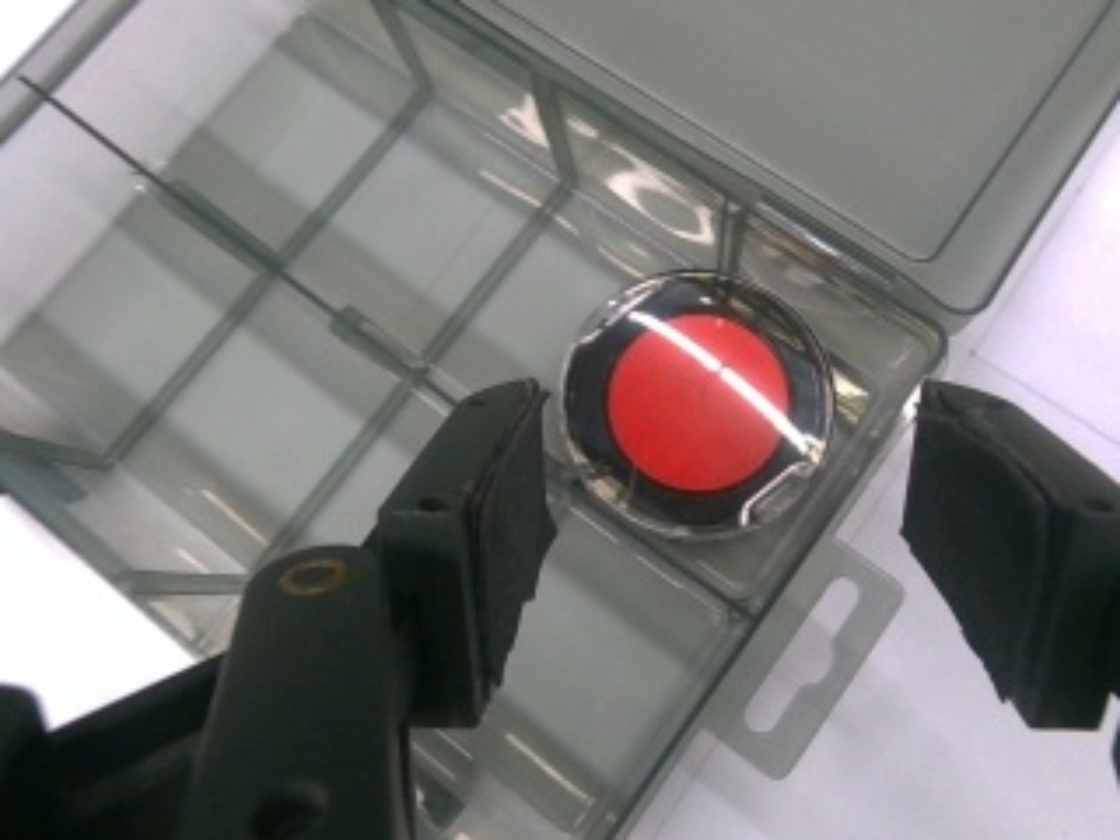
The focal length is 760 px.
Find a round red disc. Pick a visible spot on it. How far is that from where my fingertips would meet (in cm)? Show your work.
Where the fingertips would meet: at (727, 464), depth ≈ 11.2 cm
Round red disc: at (698, 432), depth ≈ 16.7 cm
Forward = object depth − fingertip depth = 16.7 − 11.2 = 5.5 cm
Right of the fingertips ≈ -0.2 cm
Down from the fingertips ≈ -0.4 cm
Total distance = √(forward² + right² + down²) = √(5.5² + (-0.2)² + (-0.4)²) = 5.5 cm
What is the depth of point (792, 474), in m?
0.165
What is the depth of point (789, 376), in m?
0.169
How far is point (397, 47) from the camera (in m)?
0.185
